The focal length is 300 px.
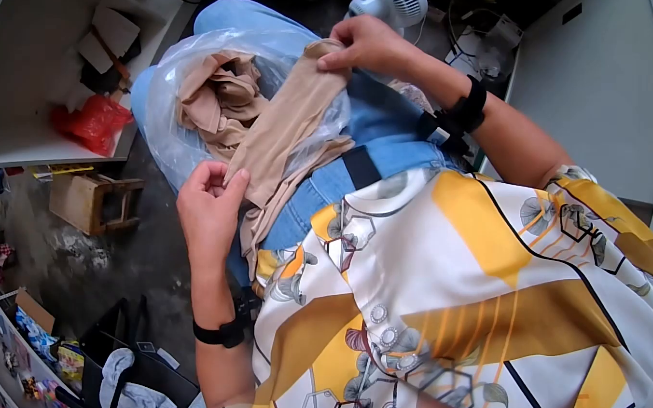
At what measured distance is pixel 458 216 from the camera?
21.4 centimetres

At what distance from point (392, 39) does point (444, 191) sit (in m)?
0.18

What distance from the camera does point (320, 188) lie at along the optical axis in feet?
1.07

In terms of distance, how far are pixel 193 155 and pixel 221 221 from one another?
0.428 feet

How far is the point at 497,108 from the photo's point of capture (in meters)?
0.28

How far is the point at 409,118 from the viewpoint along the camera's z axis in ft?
1.22

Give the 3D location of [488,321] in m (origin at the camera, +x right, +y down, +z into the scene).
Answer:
(0.113, 0.078, 0.169)

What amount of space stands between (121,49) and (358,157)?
1.15m

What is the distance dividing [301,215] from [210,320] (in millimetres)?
161

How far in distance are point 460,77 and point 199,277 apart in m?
0.36

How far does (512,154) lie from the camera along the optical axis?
29.1cm

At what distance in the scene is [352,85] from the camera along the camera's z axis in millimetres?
380

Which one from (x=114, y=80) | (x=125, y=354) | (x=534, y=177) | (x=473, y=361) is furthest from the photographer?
(x=114, y=80)

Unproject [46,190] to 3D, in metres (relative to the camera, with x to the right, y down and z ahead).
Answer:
(-1.645, -0.085, 1.188)

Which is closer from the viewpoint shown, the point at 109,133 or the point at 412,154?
the point at 412,154

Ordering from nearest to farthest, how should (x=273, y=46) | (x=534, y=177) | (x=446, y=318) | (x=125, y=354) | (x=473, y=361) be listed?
1. (x=473, y=361)
2. (x=446, y=318)
3. (x=534, y=177)
4. (x=273, y=46)
5. (x=125, y=354)

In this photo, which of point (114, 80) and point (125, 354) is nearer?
point (125, 354)

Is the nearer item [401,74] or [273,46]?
[401,74]

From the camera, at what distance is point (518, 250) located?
0.626 ft

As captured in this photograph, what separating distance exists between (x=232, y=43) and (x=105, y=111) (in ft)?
3.15

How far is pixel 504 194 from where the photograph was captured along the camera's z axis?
0.699 ft

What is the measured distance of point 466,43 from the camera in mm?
947

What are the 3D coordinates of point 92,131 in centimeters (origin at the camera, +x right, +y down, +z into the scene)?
(-85.9, -27.9, 83.3)
